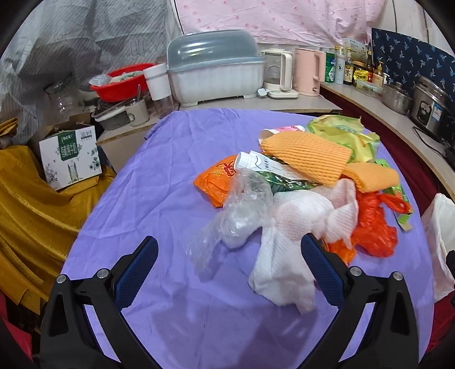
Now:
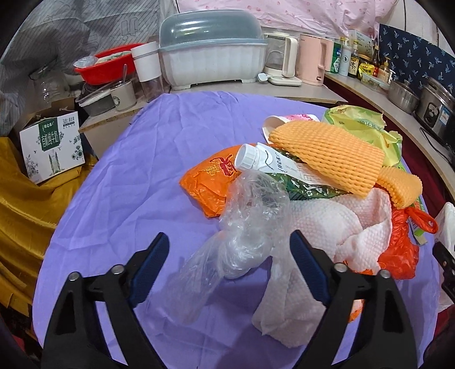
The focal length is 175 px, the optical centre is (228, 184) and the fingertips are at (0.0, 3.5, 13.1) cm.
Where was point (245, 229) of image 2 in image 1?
[239, 207]
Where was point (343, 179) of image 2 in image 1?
[315, 173]
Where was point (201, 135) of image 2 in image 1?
[209, 147]
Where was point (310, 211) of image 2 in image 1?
[291, 198]
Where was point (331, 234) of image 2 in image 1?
[306, 214]
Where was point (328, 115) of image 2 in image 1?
[310, 125]
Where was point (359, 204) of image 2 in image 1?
[331, 192]
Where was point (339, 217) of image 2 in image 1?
[315, 203]
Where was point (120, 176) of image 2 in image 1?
[143, 180]
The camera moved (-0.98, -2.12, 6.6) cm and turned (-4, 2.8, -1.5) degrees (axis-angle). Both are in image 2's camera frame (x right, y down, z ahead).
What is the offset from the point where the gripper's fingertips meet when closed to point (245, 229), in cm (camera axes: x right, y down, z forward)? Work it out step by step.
In image 1: (239, 207)
Lens distortion: small
Corrected for the turn = (239, 207) rotated by (4, -2.8, 1.5) degrees = (230, 195)
Parallax in y = 195 - 229 = -34 px
Pixels from centre = 195 - 184 = 11 px
Depth = (focal length * move down - pixels from centre * move ahead) / parallax = (175 * (-2.12) - 11 * 6.6) / (-34) = (-371 - 72.6) / (-34) = -443.6 / (-34) = 13.0 cm
Right of the camera = (x - centre x) * depth / focal length = (245 - 228) * 13.0 / 175 = 1.3 cm
Down from the camera = (y - centre y) * depth / focal length = (229 - 184) * 13.0 / 175 = 3.3 cm
From the fingertips = (right, down, depth) - fingertips = (1.3, 3.3, 13.0) - (0.0, 3.5, 13.1) = (1.3, -0.2, -0.1) cm
If I closed now, would that point be between the fingertips? yes
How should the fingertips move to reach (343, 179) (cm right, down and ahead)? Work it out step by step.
In image 1: (315, 173)
Lens distortion: too large to triangulate
Depth ~ 14.3 cm
Right of the camera ~ 11.2 cm
Down from the camera ~ -0.5 cm
From the fingertips = (right, down, depth) - fingertips = (11.2, -0.5, 14.3) - (0.0, 3.5, 13.1) = (11.2, -4.0, 1.2) cm
If I closed now, would that point be between the fingertips? no
